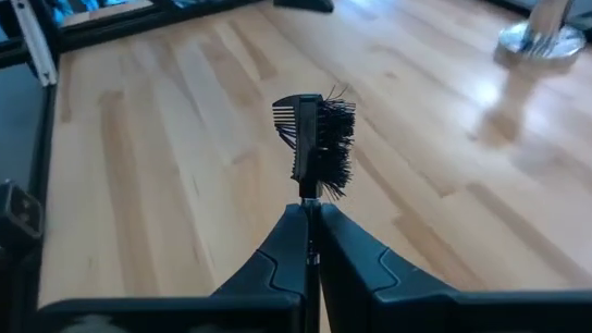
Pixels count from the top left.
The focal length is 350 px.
How far into the scene is the spot at (122, 52), counting from the camera?
[A] 0.604 metres
[B] 0.334 metres
[C] 1.093 metres
[D] 0.185 metres
=> A
I'd like the distance from the camera to the small brush @ (318, 143).
[A] 0.105 metres
[B] 0.074 metres
=> A
How far back from the lens is the spot at (521, 319)?
[A] 0.036 metres
[B] 0.052 metres
[C] 0.076 metres
=> A
Is the spot at (385, 260) nearer the camera than the spot at (118, 204), or is it the reverse?
[A] the spot at (385, 260)
[B] the spot at (118, 204)
=> A
Does the spot at (168, 159) lie beyond 0.59 metres of the camera?
[A] No
[B] Yes
=> A
what's the real distance the small brush @ (318, 143) to the spot at (168, 159)
[A] 0.337 metres
[B] 0.175 metres
=> A
